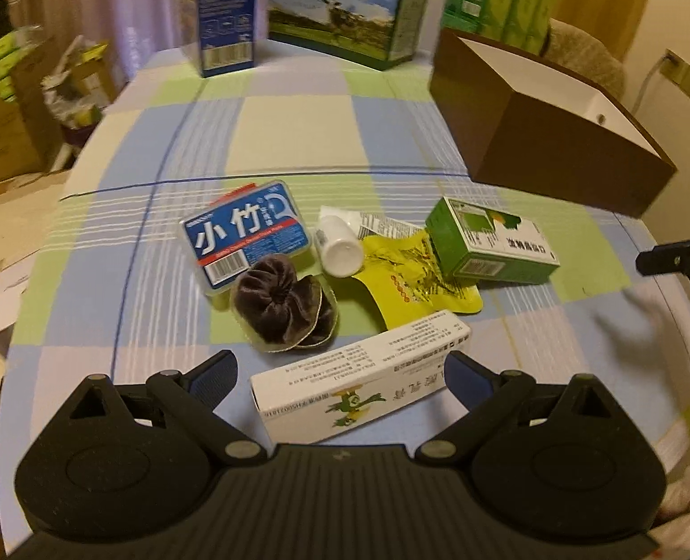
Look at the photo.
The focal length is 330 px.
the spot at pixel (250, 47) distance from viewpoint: 41.9 centimetres
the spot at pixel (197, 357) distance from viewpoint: 20.0 centimetres
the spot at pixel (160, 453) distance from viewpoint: 5.3 centimetres
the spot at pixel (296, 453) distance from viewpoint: 6.0 centimetres
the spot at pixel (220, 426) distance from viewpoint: 6.8 centimetres
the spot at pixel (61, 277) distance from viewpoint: 21.3 centimetres
